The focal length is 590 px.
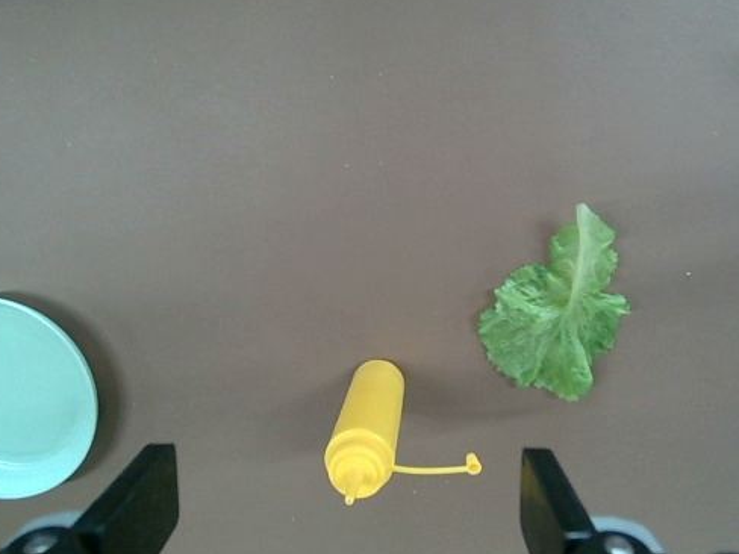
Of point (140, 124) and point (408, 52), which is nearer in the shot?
point (408, 52)

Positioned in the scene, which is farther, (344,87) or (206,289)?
(206,289)

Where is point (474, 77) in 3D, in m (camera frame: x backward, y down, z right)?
(-0.469, -0.163, 0.086)

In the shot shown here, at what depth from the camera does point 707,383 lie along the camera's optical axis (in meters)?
0.508

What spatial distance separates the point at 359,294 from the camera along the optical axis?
0.520 metres

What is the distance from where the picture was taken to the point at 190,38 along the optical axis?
0.483 meters

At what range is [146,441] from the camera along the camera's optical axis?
0.574 meters

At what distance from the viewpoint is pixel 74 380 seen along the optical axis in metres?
0.554

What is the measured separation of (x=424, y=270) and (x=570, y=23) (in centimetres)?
23.4

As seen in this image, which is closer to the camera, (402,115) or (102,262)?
(402,115)

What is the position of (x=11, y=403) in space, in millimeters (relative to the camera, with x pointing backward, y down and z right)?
(-571, 119, -339)

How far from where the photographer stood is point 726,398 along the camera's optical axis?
510 mm

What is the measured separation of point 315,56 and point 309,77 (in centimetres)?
1.8

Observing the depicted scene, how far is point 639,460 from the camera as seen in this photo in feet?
1.743

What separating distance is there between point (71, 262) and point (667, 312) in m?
0.531

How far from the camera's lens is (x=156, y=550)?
0.140m

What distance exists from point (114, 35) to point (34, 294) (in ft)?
0.807

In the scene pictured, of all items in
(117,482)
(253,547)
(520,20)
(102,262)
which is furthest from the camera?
(253,547)

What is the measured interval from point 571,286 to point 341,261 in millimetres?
196

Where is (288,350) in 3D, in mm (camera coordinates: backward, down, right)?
(-539, 66, -73)

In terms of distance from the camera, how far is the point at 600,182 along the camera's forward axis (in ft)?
1.570

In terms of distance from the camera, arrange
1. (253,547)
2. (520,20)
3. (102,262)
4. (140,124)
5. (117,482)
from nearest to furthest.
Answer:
1. (117,482)
2. (520,20)
3. (140,124)
4. (102,262)
5. (253,547)

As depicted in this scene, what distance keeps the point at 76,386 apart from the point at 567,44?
52.7cm
